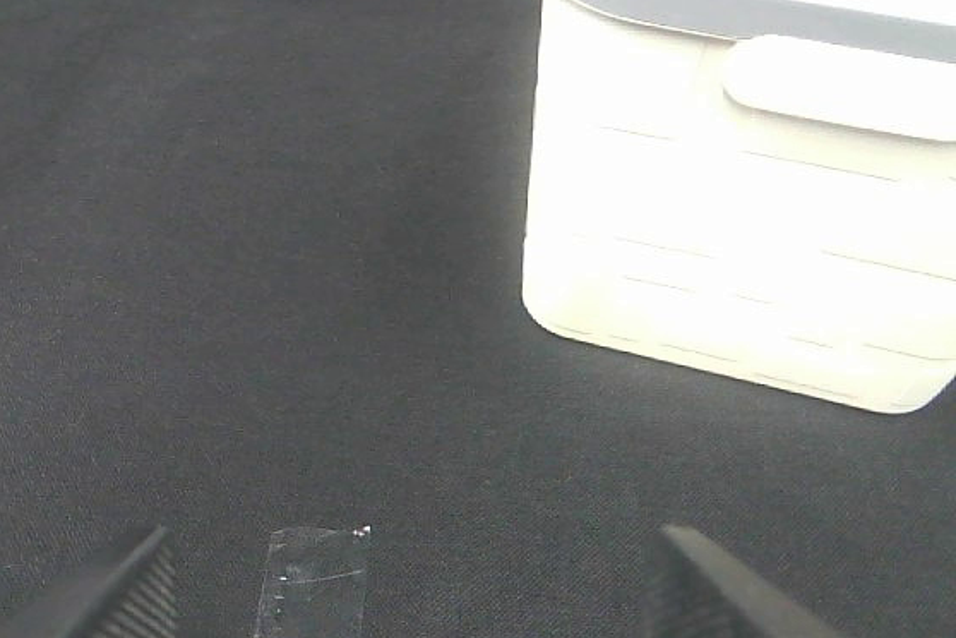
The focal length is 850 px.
From the fingertips, how far forward (along the gripper axis) is the white bin at (751, 223) (inches)?
Answer: Approx. 10 in.
Distance and direction, both horizontal and vertical, from the gripper's aim to the white bin at (751, 223) (inches)?
Answer: 6 in right and 0 in up.
